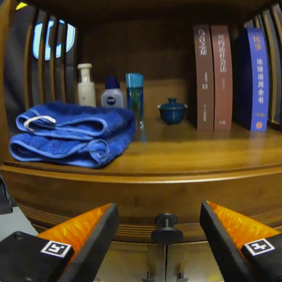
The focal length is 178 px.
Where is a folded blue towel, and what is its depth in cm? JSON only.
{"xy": [72, 132], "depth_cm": 21.8}
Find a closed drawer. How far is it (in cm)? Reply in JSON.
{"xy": [165, 195], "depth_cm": 18.9}
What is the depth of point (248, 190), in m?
0.185
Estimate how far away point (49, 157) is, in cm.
20.4
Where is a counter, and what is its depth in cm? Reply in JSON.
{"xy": [219, 152], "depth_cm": 24.2}
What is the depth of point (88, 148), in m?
0.201
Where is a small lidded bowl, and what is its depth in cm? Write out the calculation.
Location: (171, 111)
Edge pixels: (161, 104), (183, 119)
Apparent size = sqrt((183 - 161)^2 + (119 - 104)^2) = 27 px
Physical size ≈ 6.3 cm
Distance = focal length * physical size / apparent size = 178 * 6.3 / 27 = 41.5 cm
